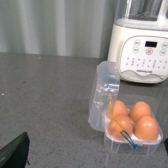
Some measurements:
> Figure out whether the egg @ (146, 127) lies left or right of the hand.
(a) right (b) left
a
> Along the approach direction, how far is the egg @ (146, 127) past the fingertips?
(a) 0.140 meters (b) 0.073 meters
a
